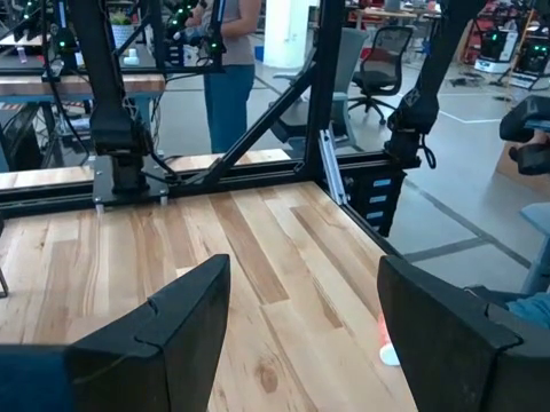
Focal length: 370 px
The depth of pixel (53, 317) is 44 cm.
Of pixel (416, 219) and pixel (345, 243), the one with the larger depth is pixel (416, 219).
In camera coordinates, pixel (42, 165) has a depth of 220 cm.
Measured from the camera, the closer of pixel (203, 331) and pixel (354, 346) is pixel (203, 331).
